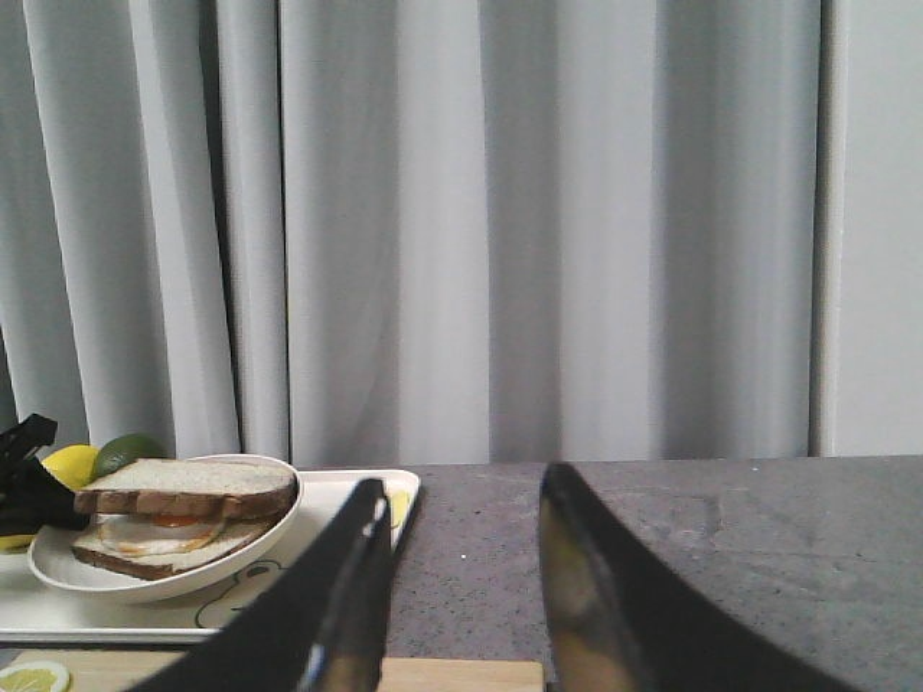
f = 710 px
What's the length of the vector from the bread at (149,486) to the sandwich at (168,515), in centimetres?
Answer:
2.6 cm
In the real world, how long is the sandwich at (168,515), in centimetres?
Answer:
14.2 cm
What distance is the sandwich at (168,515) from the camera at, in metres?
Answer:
0.525 m
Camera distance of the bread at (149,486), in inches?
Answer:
20.9 in
